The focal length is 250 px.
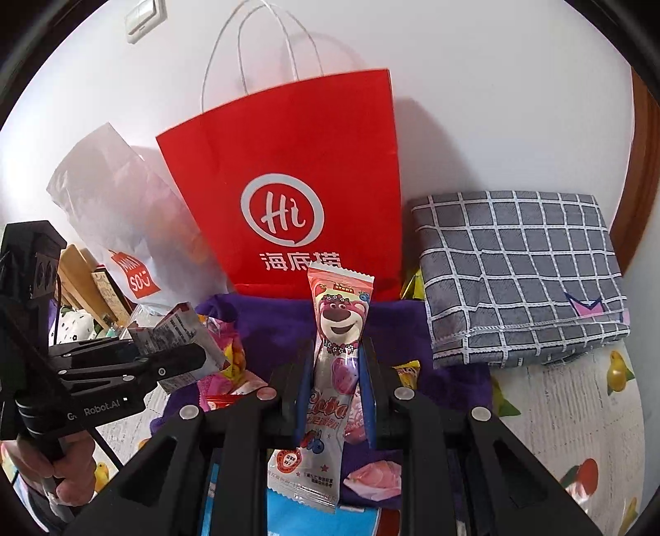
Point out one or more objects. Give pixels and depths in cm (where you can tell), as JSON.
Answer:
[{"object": "pink bear snack bar", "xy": [333, 363], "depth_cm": 10.6}, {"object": "folded grey checked cloth", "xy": [519, 268], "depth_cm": 25.0}, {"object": "white wall", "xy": [475, 82]}]

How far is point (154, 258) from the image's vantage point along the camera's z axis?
0.267 metres

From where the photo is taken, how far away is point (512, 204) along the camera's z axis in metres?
0.279

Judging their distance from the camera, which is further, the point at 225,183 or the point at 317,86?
the point at 225,183

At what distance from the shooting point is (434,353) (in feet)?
0.743

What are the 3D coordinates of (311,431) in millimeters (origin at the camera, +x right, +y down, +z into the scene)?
(-10, 62, 91)

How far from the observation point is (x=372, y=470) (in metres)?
0.158

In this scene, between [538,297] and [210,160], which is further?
[538,297]

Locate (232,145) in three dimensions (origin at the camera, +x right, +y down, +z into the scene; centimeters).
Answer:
(-8.9, -11.7, 18.6)

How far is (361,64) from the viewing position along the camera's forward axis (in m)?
0.214

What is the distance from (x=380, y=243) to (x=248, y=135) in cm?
16.0

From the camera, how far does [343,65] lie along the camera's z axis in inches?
8.58

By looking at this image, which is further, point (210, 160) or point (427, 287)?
point (427, 287)

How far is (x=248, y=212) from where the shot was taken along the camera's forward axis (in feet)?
0.781

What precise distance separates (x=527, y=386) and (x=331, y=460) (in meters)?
0.253

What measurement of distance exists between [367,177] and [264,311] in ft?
0.716

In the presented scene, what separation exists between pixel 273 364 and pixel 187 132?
0.269m

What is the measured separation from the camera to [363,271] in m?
0.275
